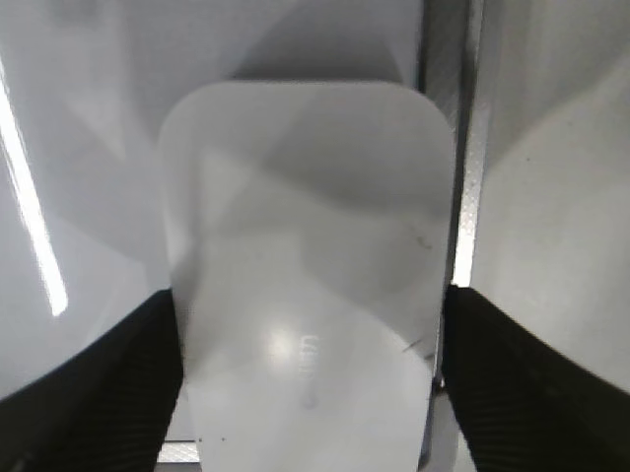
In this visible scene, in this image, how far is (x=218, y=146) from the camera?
10.0 cm

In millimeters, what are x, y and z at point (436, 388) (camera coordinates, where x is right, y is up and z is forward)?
(39, -49, 157)

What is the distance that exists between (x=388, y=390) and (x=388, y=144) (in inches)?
2.44

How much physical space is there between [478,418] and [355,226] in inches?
1.83

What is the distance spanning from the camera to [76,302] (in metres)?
0.152

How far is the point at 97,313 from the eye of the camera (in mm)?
154

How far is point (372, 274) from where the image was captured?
0.108 meters

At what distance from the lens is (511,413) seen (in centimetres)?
8.6

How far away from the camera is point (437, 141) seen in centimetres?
9.9

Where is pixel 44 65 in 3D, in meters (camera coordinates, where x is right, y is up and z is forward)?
(-0.066, 0.042, 0.118)

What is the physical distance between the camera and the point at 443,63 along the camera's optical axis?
116 mm

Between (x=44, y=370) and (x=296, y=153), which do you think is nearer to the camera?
(x=296, y=153)

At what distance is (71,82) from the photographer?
0.120 m

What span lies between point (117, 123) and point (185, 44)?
0.028 metres

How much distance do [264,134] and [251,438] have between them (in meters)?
0.082

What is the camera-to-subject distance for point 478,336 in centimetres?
9.8

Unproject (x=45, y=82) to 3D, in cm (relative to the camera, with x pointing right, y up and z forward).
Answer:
(-6.7, 3.8, 12.0)

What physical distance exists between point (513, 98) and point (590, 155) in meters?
0.030

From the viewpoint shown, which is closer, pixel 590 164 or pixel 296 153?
pixel 296 153

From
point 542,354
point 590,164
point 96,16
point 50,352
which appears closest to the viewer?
point 542,354

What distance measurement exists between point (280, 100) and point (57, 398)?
0.213ft

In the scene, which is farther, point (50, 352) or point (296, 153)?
point (50, 352)

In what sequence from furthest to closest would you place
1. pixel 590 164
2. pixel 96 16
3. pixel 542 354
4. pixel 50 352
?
pixel 50 352 → pixel 590 164 → pixel 96 16 → pixel 542 354
